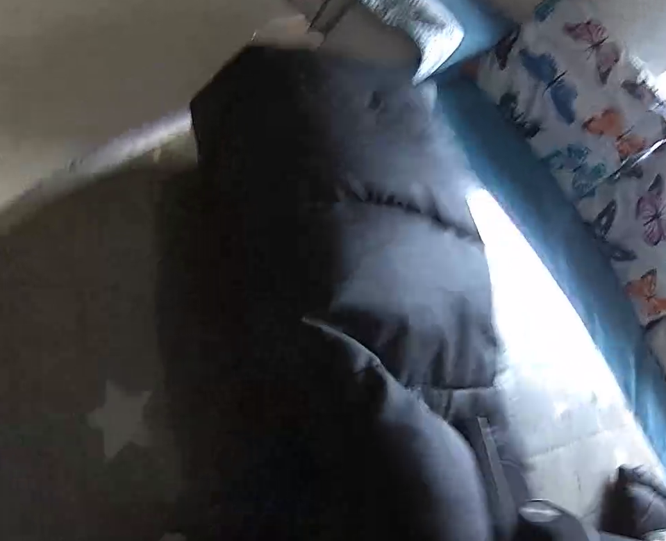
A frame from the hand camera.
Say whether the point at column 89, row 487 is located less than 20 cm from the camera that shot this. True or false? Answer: true
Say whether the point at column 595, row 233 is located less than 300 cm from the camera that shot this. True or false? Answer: true
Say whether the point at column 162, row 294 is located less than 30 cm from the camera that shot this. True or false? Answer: true
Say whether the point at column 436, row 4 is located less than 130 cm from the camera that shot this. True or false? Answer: true
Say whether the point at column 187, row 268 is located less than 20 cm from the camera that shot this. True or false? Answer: true
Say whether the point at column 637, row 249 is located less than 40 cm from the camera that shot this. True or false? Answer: false
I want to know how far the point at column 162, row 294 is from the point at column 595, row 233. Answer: about 136.6 cm
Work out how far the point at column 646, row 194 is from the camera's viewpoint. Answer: about 104.2 cm
